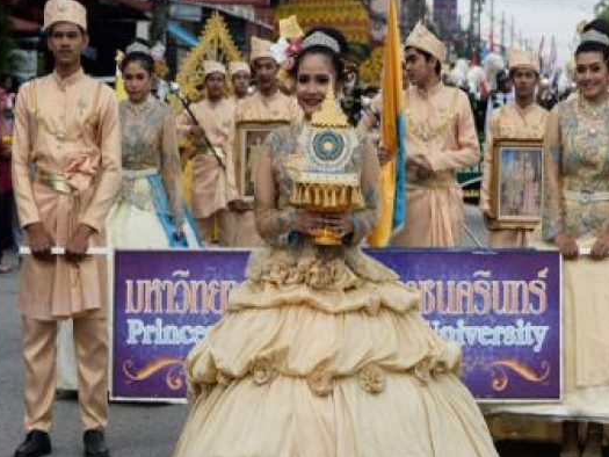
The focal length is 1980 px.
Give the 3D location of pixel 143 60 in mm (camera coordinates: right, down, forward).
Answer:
(-912, -948, 11211)

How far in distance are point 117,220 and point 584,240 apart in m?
3.14

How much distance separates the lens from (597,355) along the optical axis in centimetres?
861

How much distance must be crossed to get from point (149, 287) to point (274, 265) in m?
2.55

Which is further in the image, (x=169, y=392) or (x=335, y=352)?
(x=169, y=392)

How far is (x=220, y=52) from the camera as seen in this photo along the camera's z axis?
15941 millimetres

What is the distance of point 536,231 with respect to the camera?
358 inches

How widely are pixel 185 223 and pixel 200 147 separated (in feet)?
11.7

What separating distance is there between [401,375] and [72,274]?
2.64 m

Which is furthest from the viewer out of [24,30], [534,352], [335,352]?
[24,30]

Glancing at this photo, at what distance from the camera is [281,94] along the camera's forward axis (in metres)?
13.3

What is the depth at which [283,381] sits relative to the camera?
6.35 m

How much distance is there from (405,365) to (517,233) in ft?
17.5

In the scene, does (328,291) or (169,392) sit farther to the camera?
(169,392)

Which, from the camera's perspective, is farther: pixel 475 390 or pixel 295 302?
pixel 475 390

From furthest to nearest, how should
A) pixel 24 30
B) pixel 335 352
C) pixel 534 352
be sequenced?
pixel 24 30
pixel 534 352
pixel 335 352

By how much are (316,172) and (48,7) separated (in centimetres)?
251

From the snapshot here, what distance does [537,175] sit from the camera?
37.8 feet

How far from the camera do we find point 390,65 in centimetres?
855

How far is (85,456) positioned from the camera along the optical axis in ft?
29.2

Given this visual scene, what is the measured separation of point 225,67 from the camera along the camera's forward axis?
15.5 m

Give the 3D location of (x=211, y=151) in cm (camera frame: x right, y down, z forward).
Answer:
(-68, -57, 1461)

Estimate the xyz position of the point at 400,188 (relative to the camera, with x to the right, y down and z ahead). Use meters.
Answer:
(0.44, -0.18, 9.05)
